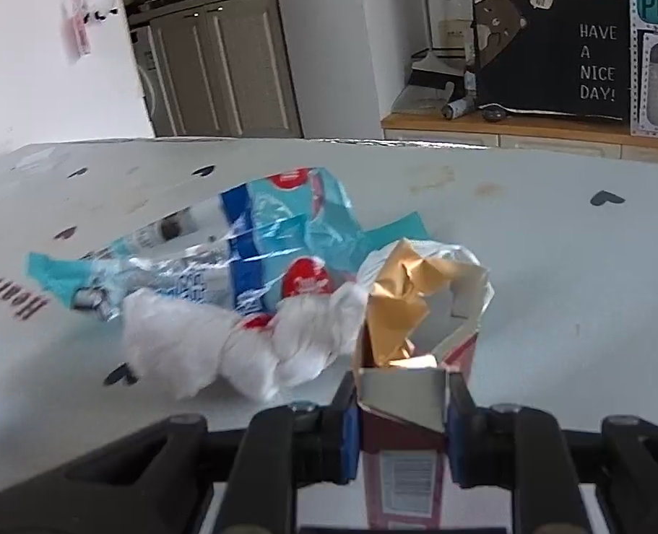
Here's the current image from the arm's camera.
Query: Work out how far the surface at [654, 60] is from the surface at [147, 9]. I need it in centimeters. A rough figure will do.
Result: 250 centimetres
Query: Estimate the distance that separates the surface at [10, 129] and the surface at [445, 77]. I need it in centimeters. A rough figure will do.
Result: 180 centimetres
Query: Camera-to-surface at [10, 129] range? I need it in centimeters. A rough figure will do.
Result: 102 centimetres
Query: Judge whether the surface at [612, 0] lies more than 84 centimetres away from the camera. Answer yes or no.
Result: yes
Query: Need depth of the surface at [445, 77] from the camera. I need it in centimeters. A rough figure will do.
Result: 223 centimetres
